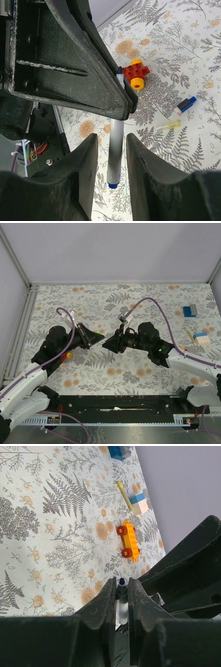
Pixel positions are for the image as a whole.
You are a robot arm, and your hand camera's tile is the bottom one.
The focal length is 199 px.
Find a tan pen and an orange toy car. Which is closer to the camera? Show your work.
Tan pen: pixel (125, 496), depth: about 62.2 cm
Orange toy car: pixel (128, 540), depth: about 55.5 cm
Compare the depths: 55.5 < 62.2
Closer: orange toy car
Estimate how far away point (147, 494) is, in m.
0.788
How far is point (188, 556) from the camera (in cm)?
17.5
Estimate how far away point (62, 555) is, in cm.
38.5
